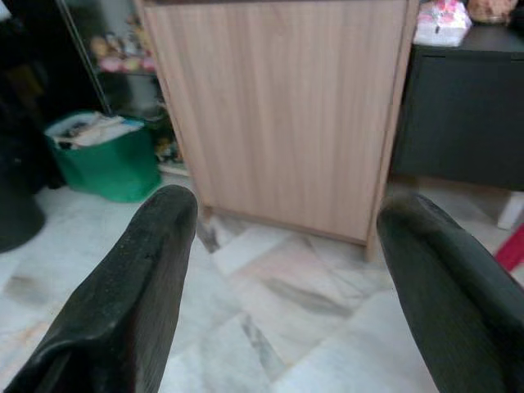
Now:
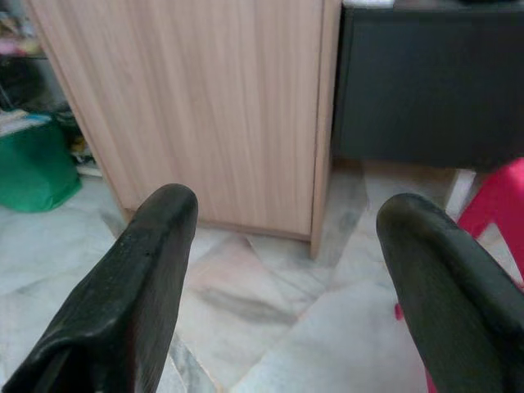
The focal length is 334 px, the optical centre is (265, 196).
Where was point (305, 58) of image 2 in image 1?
[379, 95]
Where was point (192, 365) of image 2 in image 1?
[263, 341]
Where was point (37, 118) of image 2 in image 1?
[132, 123]
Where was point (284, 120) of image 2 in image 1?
[354, 143]
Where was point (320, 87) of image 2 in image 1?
[389, 118]
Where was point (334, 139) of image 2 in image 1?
[394, 156]
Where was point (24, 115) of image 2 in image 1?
[122, 120]
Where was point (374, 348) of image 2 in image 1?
hidden
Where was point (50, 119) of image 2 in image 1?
[142, 124]
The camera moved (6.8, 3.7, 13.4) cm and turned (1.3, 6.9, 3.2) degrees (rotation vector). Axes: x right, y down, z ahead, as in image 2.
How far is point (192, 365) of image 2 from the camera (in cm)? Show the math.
Match in image 1: (263, 341)
Lens distortion: small
Without the rotation = (263, 341) rotated by (-1.3, -6.9, -3.2) degrees = (231, 352)
Shift in x = 231 - 192 = 39 px
Pixels from centre = 231 - 265 = -34 px
Depth = (focal length * move right - pixels from centre * move ahead) / shift = (334 * 6.8 - (-34) * 13.4) / 39 = (2271.2 - (-455.6)) / 39 = 2726.8 / 39 = 69.9 cm
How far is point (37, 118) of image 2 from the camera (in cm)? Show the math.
Match in image 1: (132, 123)
Lens distortion: small
Without the rotation = (132, 123) rotated by (-1.3, -6.9, -3.2) degrees = (80, 136)
Shift in x = 80 - 37 = 43 px
Pixels from centre = 80 - 265 = -185 px
Depth = (focal length * move right - pixels from centre * move ahead) / shift = (334 * 6.8 - (-185) * 13.4) / 43 = (2271.2 - (-2479)) / 43 = 4750.2 / 43 = 110.5 cm
